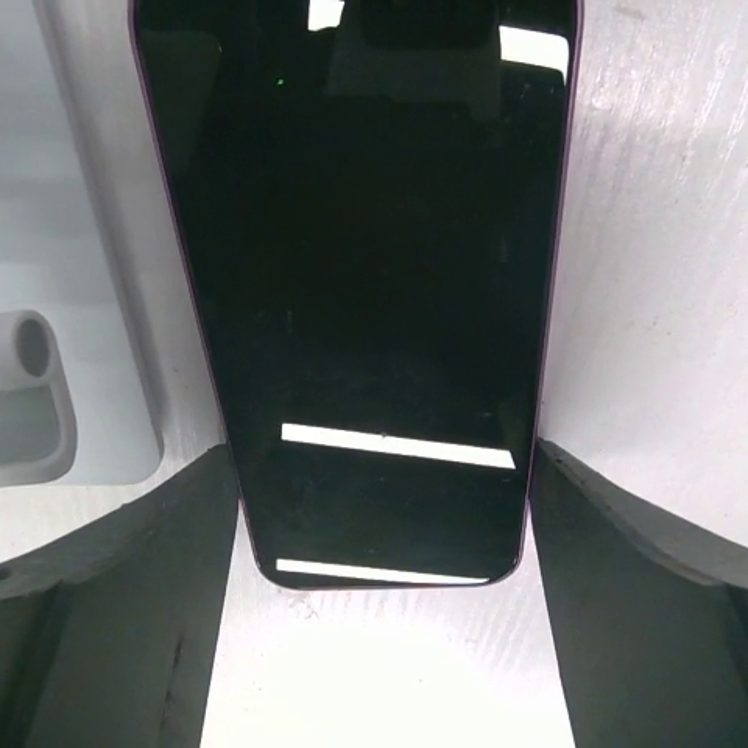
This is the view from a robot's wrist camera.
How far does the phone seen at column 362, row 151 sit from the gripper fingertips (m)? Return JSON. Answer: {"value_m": 0.075}
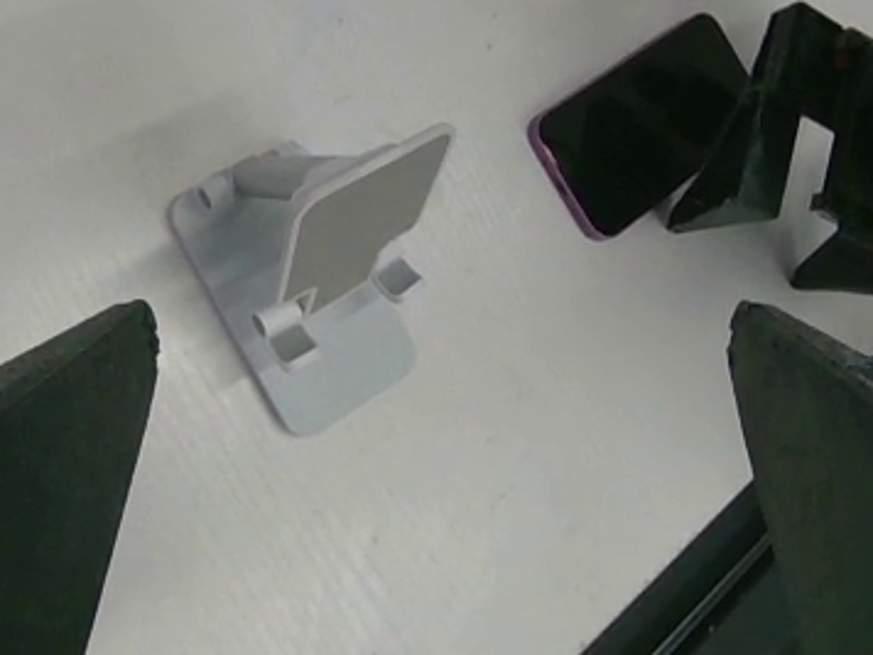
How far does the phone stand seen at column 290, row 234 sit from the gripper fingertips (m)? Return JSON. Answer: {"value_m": 0.150}
